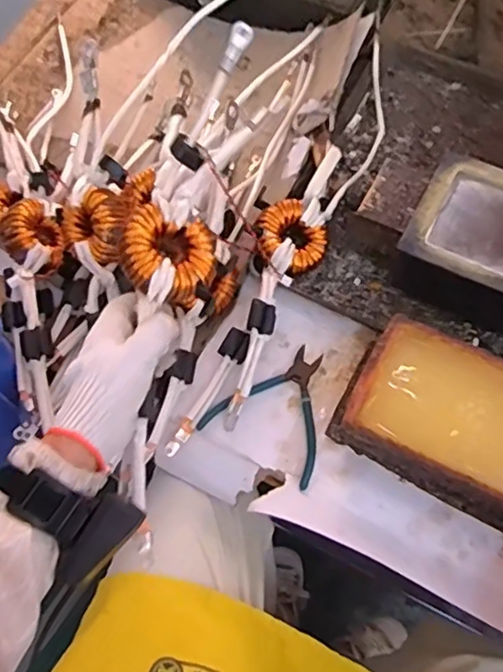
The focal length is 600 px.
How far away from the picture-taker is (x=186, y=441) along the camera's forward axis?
61.5 cm

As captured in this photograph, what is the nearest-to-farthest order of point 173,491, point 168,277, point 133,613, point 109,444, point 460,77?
point 109,444
point 168,277
point 133,613
point 173,491
point 460,77

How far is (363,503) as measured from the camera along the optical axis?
1.884 ft

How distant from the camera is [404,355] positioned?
575 mm

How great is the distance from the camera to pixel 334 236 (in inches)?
28.17

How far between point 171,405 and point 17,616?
0.27 m

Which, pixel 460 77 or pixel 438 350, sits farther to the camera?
pixel 460 77

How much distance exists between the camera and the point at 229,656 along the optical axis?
559mm

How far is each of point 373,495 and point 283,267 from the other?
25.5 centimetres

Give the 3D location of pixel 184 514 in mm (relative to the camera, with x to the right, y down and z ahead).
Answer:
(-69, 186, 613)

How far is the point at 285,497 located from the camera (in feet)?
1.84

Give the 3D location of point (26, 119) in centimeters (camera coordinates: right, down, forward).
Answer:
(-30.4, -29.0, 87.6)

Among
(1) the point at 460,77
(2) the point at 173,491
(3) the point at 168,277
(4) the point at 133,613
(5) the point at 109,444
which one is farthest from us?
(1) the point at 460,77

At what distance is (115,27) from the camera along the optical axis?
94.3 centimetres

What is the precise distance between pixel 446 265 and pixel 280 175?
0.826 feet

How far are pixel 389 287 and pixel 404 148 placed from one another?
7.87 inches

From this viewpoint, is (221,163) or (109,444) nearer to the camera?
(109,444)

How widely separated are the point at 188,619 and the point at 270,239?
395 millimetres

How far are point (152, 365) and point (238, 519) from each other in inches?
9.71

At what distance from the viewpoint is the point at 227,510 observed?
626mm

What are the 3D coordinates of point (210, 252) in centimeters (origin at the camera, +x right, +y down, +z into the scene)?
(-3.5, -7.0, 53.0)

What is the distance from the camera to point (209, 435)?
0.61 m

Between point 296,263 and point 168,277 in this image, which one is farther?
point 296,263
